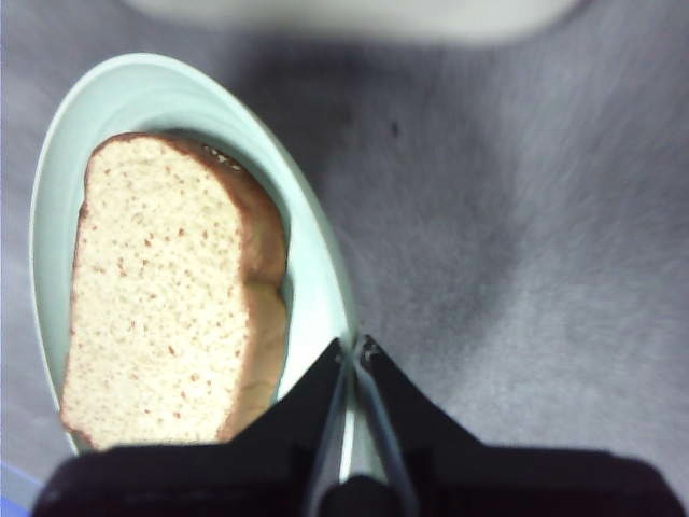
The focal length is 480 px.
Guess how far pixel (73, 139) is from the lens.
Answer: 0.188 m.
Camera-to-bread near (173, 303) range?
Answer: It's about 0.173 m away.
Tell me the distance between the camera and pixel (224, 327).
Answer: Depth: 0.164 m.
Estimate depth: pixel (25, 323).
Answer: 0.321 m.
